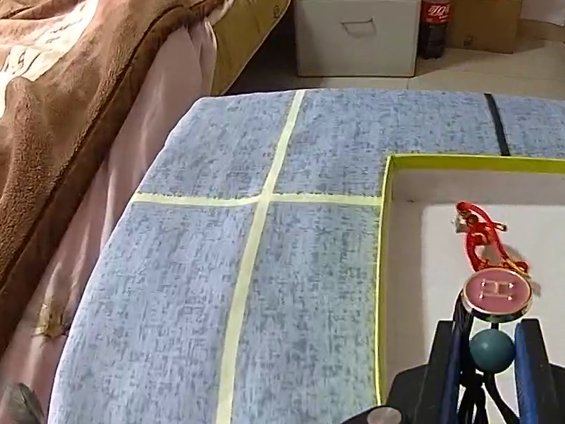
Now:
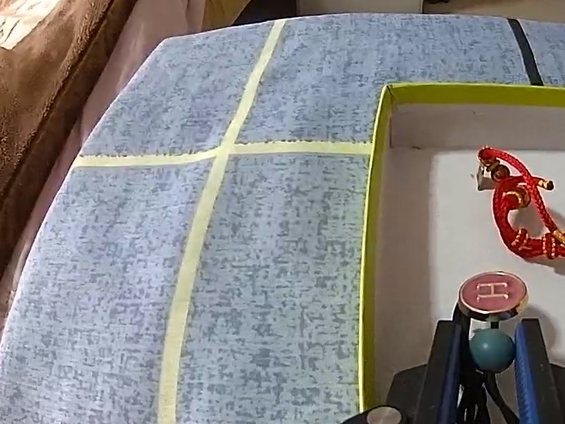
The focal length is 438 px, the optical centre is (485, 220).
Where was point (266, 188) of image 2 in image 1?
[300, 227]
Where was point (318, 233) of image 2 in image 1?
[340, 261]
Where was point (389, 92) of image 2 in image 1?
[392, 160]
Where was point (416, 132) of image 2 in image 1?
[410, 190]
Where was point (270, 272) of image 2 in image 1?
[305, 287]
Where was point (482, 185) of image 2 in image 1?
[458, 229]
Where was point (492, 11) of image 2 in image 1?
[479, 69]
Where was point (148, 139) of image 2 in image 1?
[198, 184]
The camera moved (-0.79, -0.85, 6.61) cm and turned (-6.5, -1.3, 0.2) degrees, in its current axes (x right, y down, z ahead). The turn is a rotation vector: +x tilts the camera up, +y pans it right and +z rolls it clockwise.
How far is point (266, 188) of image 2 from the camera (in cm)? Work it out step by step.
In image 1: (300, 227)
Lens distortion: too large to triangulate
Estimated depth ≈ 16.4 cm
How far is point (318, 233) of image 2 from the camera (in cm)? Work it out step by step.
In image 1: (340, 261)
Lens distortion: too large to triangulate
Estimated depth ≈ 15.5 cm
